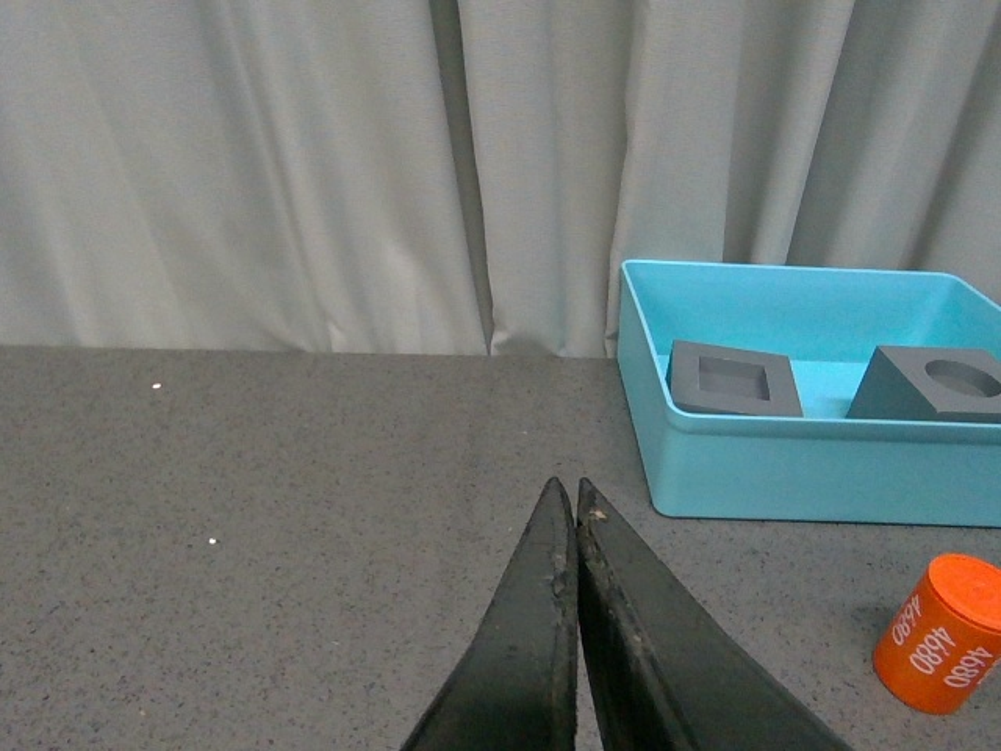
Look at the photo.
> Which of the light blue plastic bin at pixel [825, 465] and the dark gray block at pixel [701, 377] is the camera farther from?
dark gray block
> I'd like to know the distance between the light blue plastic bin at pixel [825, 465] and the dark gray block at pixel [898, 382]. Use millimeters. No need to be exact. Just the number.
128
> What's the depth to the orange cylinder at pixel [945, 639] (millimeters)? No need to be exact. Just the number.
319
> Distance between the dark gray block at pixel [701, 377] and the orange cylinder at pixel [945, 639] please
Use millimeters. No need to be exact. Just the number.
227
